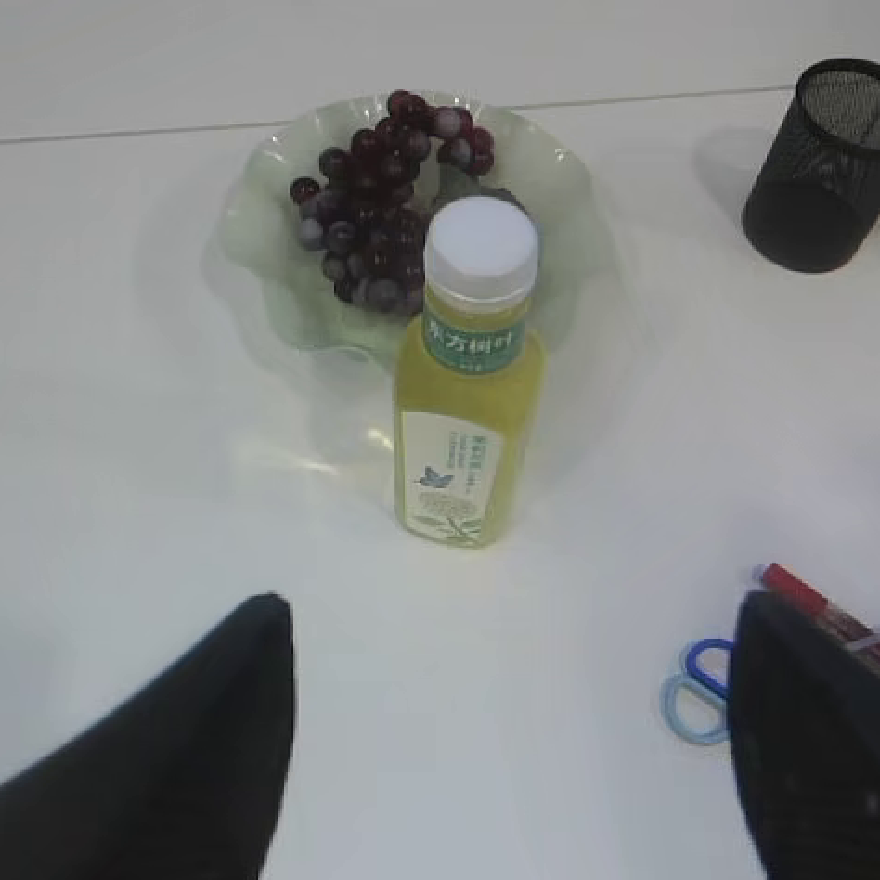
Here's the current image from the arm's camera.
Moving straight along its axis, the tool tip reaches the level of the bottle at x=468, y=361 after 231 millimetres.
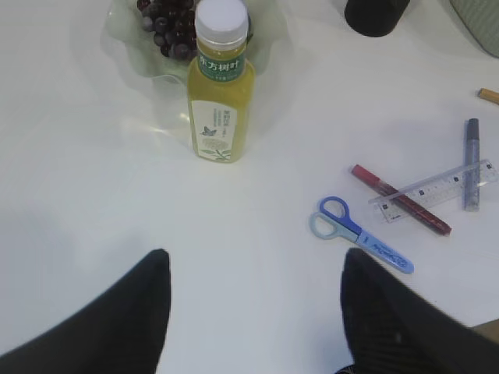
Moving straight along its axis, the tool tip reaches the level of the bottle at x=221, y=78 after 233 millimetres.
